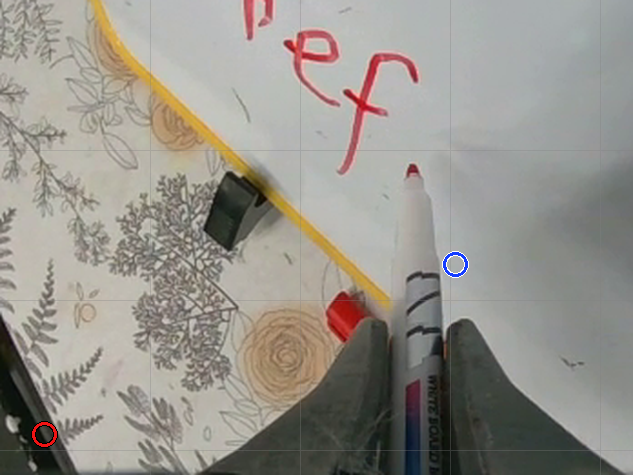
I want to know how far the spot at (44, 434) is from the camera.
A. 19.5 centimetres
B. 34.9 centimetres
B.
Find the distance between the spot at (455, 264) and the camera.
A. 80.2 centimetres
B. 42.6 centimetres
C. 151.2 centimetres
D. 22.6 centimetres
D.
